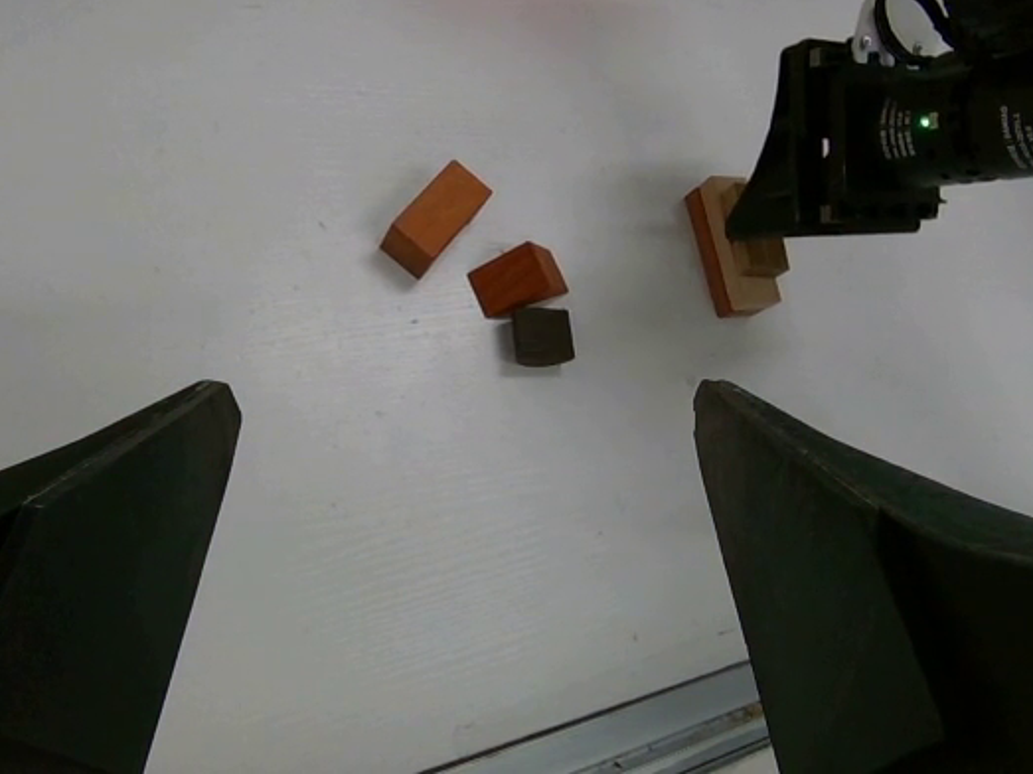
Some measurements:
### Does the orange-brown block at x=453, y=200 measure wider than 10 mm? Format: JSON
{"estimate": true}

### Given the location of the dark block at x=540, y=330, what camera-frame translation (left/right, up/down, forward/back) would bring the orange-brown block at x=453, y=200 to it? Answer in millimetres. Count right and down and forward as positive. Format: JSON
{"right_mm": 48, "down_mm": 72, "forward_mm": 5}

